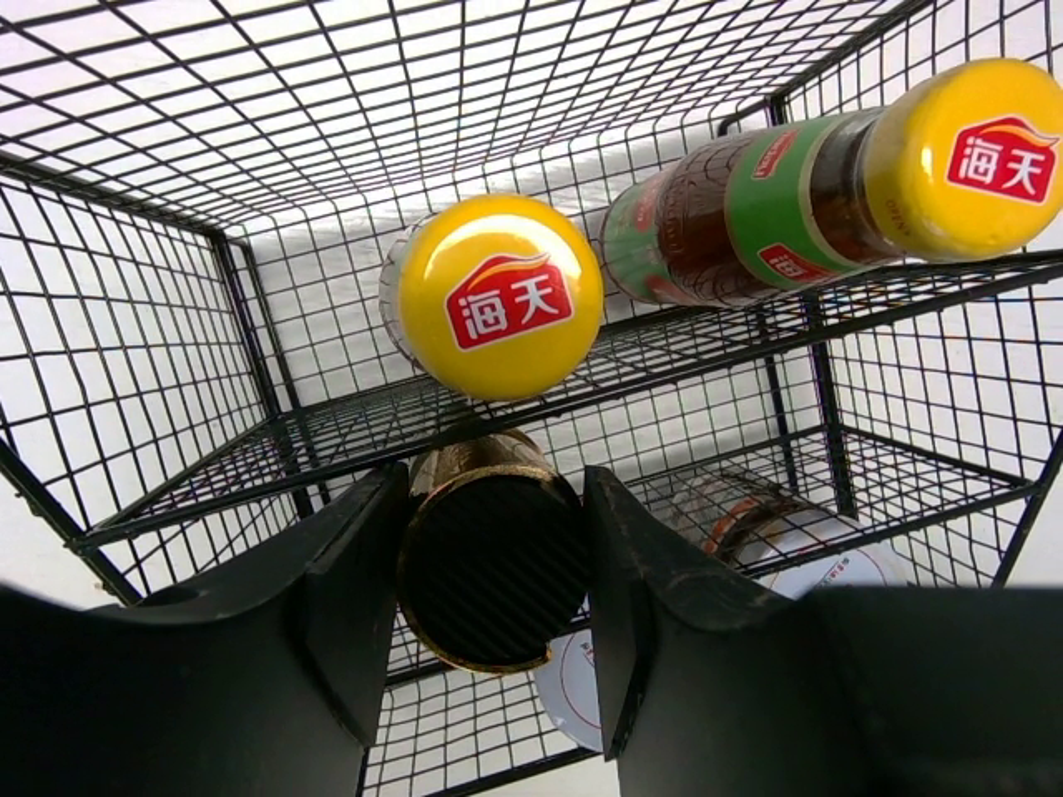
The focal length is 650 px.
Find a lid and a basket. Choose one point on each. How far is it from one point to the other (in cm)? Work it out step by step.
Lid: pixel (500, 289), depth ~ 9.9 cm
Basket: pixel (238, 347), depth ~ 29.6 cm
Offset across the image ~ 12.6 cm
Depth offset = 29.6 - 9.9 = 19.7 cm
Straight-line distance = sqrt(offset across the image**2 + depth offset**2) = sqrt(12.6**2 + 19.7**2) = 23.4 cm
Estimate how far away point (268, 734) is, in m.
0.069
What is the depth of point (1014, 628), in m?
0.032
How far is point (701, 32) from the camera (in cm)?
18.4
